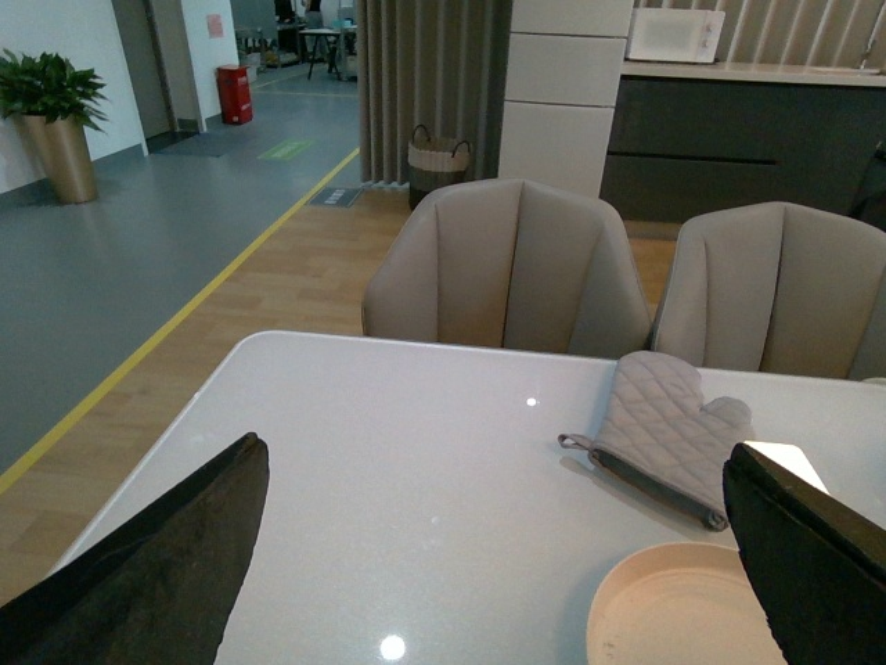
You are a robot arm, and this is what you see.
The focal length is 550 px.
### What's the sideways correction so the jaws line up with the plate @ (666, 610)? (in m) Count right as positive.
0.171

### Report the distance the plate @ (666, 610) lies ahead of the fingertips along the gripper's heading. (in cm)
19.4

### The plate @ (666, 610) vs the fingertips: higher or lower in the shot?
lower

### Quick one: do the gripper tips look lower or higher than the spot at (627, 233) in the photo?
lower

